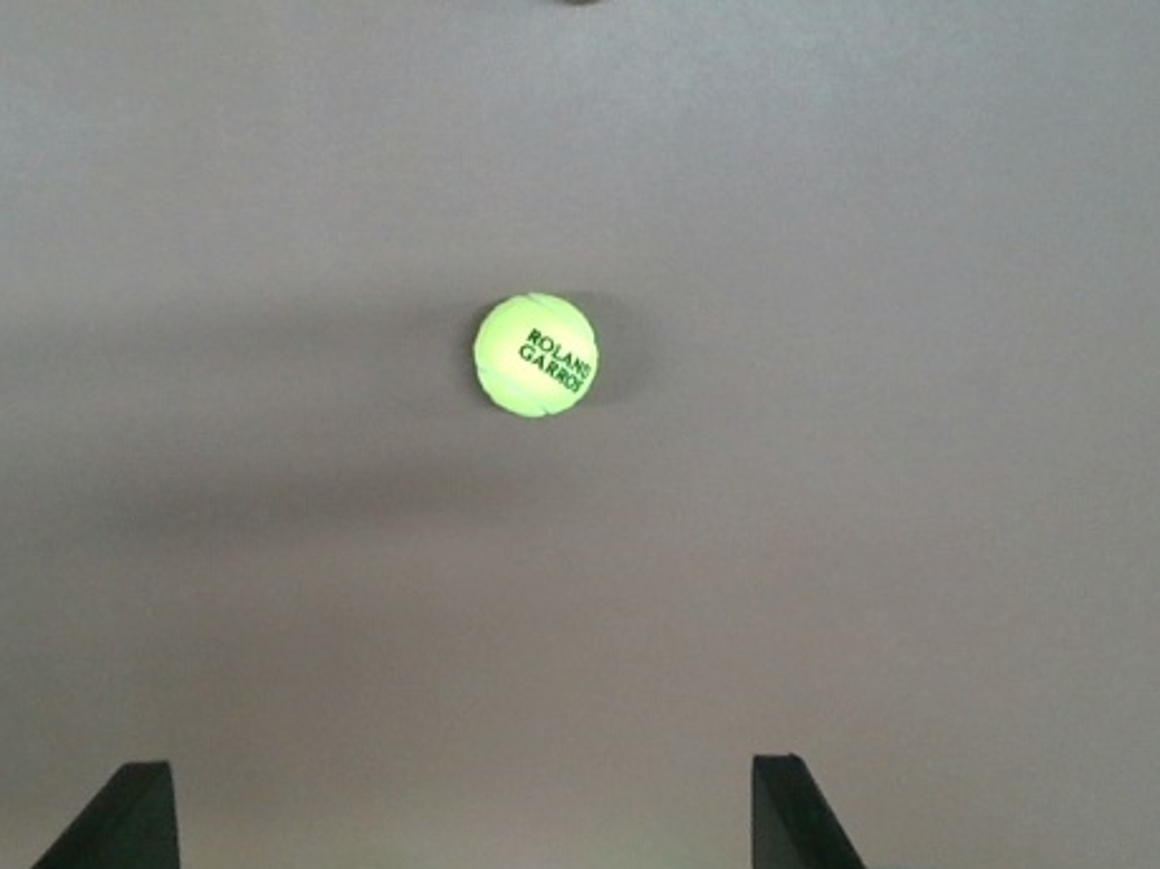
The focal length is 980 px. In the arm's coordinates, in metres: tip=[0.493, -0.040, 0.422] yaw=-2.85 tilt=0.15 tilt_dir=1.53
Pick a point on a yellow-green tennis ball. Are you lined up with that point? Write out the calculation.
Yellow-green tennis ball: at (537, 339)
Going straight down, the gripper lands at: (535, 350)
Gap right in the image: about 0.001 m
Gap up in the image: about 0.006 m
Image right, in the arm's axes = (cos(yaw), sin(yaw)) = (cos(-2.85), sin(-2.85)) = (-0.958, -0.287)
Image up, in the arm's axes = (-sin(yaw), cos(yaw)) = (0.287, -0.958)
Move = gap right * image right + gap up * image up = 0.001 * (-0.958, -0.287) + 0.006 * (0.287, -0.958) = (0.001, -0.006) m
New position = tip + move = (0.493, -0.040) + (0.001, -0.006) = (0.494, -0.046) m
Distance to move = sqrt(0.001^2 + (-0.006)^2) = 0.006 m
Lined up (within 0.02 m)? 0.006 < 0.02, so yes
